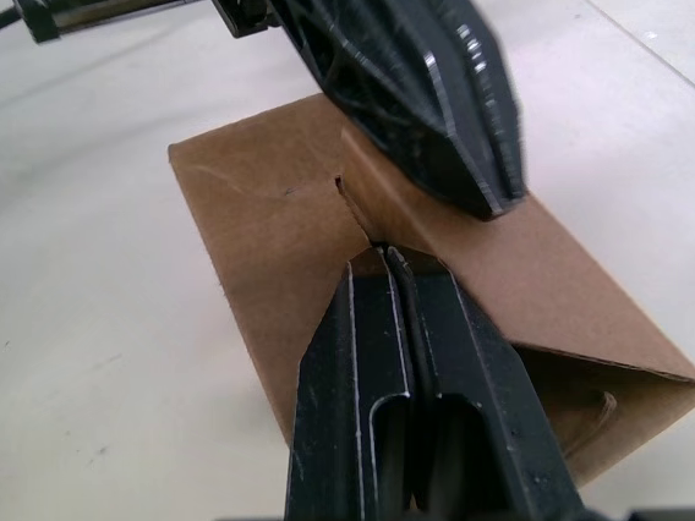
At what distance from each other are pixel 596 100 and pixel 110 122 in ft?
0.739

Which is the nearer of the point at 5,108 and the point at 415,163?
the point at 415,163

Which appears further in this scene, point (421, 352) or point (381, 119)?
point (381, 119)

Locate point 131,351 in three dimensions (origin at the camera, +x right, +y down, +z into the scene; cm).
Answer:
(-7.0, 2.9, 15.4)

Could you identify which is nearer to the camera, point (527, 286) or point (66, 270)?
point (527, 286)

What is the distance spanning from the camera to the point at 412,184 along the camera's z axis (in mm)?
96

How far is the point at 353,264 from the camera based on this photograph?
9.3 centimetres

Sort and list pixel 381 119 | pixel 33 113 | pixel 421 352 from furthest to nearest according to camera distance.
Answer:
pixel 33 113
pixel 381 119
pixel 421 352

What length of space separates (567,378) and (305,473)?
0.055 m

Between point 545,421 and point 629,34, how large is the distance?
27.5cm

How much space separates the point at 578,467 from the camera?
8.6 centimetres

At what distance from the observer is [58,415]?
0.143m

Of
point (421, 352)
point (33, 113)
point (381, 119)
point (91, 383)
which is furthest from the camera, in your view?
point (33, 113)

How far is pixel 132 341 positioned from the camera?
155 mm

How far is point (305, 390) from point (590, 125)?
0.207 meters

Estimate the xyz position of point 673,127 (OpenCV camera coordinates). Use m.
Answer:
(0.149, -0.061, 0.216)

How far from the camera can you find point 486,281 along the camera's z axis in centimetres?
8.9

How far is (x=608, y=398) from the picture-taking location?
0.083 m

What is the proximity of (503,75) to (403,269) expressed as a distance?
0.041 metres

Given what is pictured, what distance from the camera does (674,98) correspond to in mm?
227

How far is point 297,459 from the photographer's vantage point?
0.056 m

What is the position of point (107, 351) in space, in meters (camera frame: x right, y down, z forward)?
(-0.078, 0.029, 0.154)

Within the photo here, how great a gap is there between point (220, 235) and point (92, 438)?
79mm
